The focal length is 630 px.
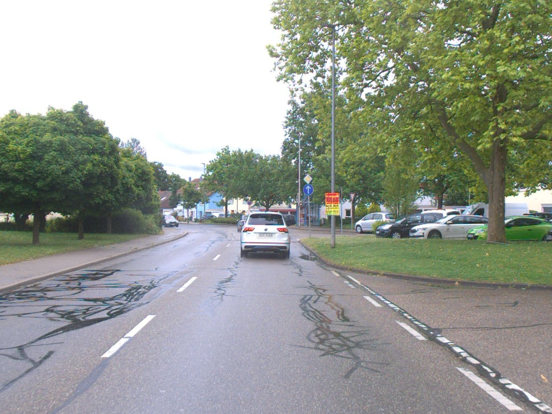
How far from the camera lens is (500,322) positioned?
9.46 m

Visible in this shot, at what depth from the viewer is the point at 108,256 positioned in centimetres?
2344

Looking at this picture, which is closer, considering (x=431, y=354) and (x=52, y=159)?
(x=431, y=354)

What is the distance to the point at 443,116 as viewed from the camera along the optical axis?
80.1 feet

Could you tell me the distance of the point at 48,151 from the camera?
24.8m

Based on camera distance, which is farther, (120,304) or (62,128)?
(62,128)

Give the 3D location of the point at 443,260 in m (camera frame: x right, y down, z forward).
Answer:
(4.67, 1.43, 17.65)

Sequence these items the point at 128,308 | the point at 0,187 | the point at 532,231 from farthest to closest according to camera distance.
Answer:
the point at 532,231 > the point at 0,187 > the point at 128,308

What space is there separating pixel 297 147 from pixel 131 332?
55307 mm

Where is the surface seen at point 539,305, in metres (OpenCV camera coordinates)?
(4.88, 1.75, 11.70)

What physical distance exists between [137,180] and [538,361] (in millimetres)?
34885

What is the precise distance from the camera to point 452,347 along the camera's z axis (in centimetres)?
766

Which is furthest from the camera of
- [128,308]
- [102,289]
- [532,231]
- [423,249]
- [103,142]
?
[532,231]

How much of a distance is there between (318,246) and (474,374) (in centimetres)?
2079

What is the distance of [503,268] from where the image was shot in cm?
1585

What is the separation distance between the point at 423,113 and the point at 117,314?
1955 centimetres

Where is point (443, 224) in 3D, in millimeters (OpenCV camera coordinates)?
(8444, 824, 31943)

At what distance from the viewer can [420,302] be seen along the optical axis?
1197 centimetres

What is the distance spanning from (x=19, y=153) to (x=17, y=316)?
15.8 meters

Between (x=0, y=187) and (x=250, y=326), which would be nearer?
(x=250, y=326)

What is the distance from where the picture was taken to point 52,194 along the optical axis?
2541cm

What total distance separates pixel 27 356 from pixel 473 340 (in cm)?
551

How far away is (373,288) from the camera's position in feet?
46.0
